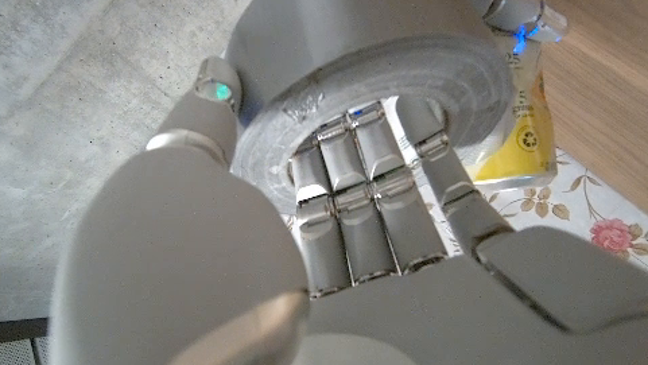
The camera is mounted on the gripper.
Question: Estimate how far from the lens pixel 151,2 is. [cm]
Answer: 72.7

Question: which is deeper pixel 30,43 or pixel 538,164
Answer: pixel 30,43

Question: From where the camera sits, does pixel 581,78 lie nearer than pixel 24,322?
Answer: Yes.

